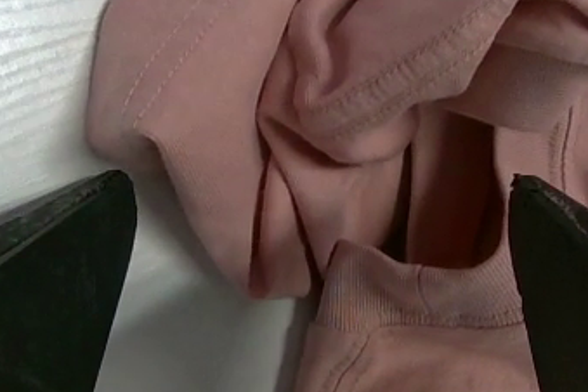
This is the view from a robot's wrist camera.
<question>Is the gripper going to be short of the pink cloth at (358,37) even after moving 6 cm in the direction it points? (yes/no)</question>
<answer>no</answer>
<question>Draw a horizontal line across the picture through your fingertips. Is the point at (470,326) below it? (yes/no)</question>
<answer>yes</answer>
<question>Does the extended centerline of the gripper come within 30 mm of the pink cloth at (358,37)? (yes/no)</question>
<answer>yes</answer>
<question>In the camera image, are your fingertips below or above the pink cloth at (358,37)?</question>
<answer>below</answer>
